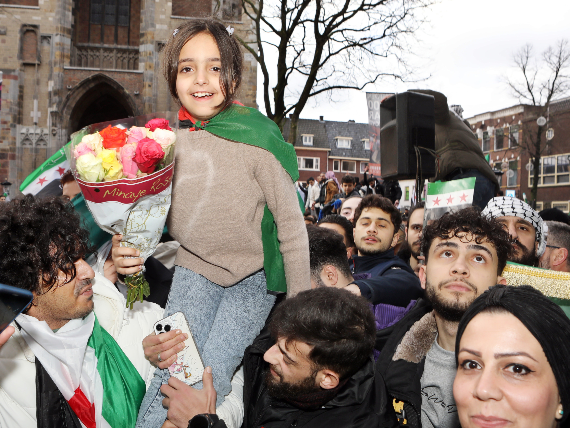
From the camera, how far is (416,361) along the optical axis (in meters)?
2.87

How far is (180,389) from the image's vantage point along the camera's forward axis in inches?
97.4

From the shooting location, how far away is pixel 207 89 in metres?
2.81

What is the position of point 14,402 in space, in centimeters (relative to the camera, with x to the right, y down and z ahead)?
(-124, 87, 239)

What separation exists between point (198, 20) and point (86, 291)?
1542mm

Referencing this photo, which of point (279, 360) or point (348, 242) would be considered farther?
point (348, 242)

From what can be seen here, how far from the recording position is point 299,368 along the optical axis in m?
2.48

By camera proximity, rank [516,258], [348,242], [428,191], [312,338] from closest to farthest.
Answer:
1. [312,338]
2. [516,258]
3. [428,191]
4. [348,242]

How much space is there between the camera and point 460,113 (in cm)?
2588

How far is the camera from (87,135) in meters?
2.70

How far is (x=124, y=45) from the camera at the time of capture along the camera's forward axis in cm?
2560

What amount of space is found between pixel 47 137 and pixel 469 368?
24020 mm

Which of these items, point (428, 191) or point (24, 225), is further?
point (428, 191)

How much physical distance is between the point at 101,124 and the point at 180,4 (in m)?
23.9

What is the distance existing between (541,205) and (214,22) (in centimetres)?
4523

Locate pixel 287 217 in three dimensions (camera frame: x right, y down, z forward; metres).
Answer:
(0.01, 0.02, 2.75)

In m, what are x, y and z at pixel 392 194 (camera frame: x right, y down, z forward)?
(2.00, -0.37, 10.33)

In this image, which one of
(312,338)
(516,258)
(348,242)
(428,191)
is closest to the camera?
(312,338)

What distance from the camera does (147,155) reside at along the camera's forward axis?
7.93ft

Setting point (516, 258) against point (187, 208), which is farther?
point (516, 258)

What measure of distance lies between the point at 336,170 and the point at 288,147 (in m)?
55.3

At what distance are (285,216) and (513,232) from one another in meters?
2.05

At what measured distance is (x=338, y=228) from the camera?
6074mm
